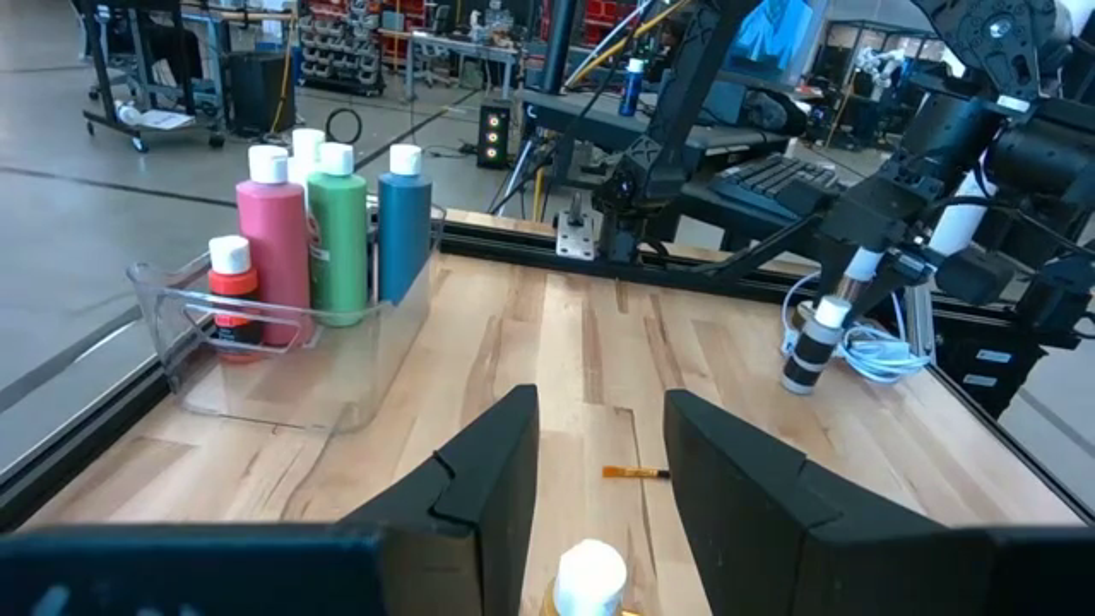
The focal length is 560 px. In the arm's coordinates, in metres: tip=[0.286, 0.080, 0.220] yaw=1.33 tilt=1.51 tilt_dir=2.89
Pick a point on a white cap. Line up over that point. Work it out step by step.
White cap: at (591, 579)
Where the gripper would land: below the picture
Error right in the picture: about 0.017 m
Error up in the picture: about 0.062 m
Picture right, in the arm's axes = (cos(yaw), sin(yaw)) = (cos(1.33), sin(1.33)) = (0.238, 0.971)
Picture up, in the arm's axes = (-sin(yaw), cos(yaw)) = (-0.971, 0.238)
Move = error right * picture right + error up * picture up = 0.017 * (0.238, 0.971) + 0.062 * (-0.971, 0.238) = (-0.056, 0.031) m
Goal = tip + move = (0.286, 0.080) + (-0.056, 0.031) = (0.230, 0.111) m
Length of the move = sqrt((-0.056)^2 + 0.031^2) = 0.064 m
Lined up before the move (within 0.02 m)? 0.064 >= 0.02, so no
